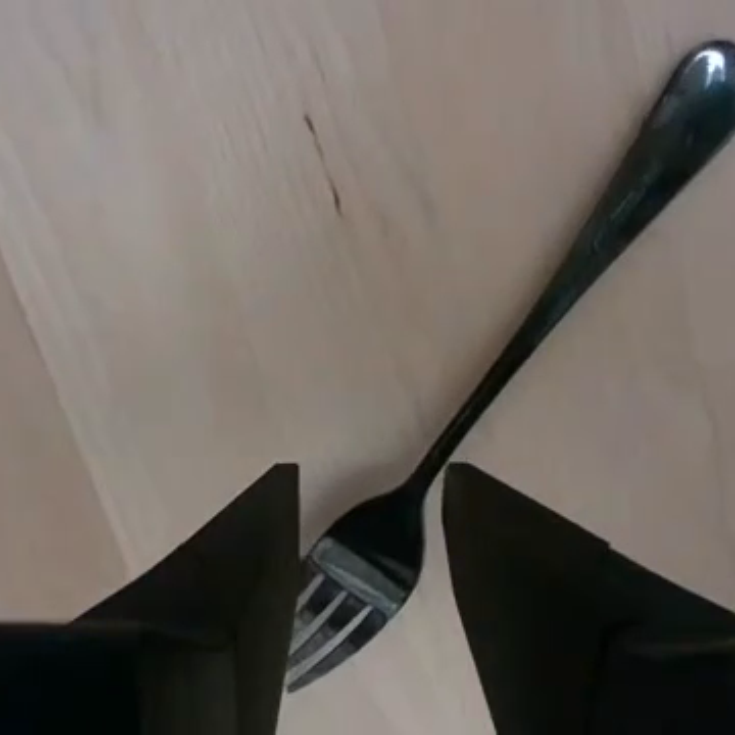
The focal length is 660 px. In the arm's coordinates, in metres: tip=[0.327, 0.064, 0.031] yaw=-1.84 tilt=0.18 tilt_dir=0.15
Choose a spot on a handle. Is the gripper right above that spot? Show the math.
Handle: at (713, 92)
Spot straight below the gripper: (366, 423)
Gap right in the picture: about 0.069 m
Gap up in the picture: about 0.070 m
Picture right, in the arm's axes = (cos(yaw), sin(yaw)) = (cos(-1.84), sin(-1.84)) = (-0.266, -0.964)
Picture up, in the arm's axes = (-sin(yaw), cos(yaw)) = (0.964, -0.266)
Move = gap right * picture right + gap up * picture up = 0.069 * (-0.266, -0.964) + 0.070 * (0.964, -0.266) = (0.049, -0.085) m
Goal = tip + move = (0.327, 0.064) + (0.049, -0.085) = (0.376, -0.021) m
Distance to move = sqrt(0.049^2 + (-0.085)^2) = 0.098 m
Lined up (within 0.02 m)? 0.098 >= 0.02, so no
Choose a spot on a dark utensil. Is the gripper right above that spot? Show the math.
Dark utensil: at (364, 560)
Spot straight below the gripper: (366, 423)
Gap right in the picture: about 0.000 m
Gap up in the picture: about -0.029 m
Picture right, in the arm's axes = (cos(yaw), sin(yaw)) = (cos(-1.84), sin(-1.84)) = (-0.266, -0.964)
Picture up, in the arm's axes = (-sin(yaw), cos(yaw)) = (0.964, -0.266)
Move = gap right * picture right + gap up * picture up = 0.000 * (-0.266, -0.964) + (-0.029) * (0.964, -0.266) = (-0.028, 0.008) m
Goal = tip + move = (0.327, 0.064) + (-0.028, 0.008) = (0.299, 0.072) m
Distance to move = sqrt((-0.028)^2 + 0.008^2) = 0.029 m
Lined up (within 0.02 m)? 0.029 >= 0.02, so no
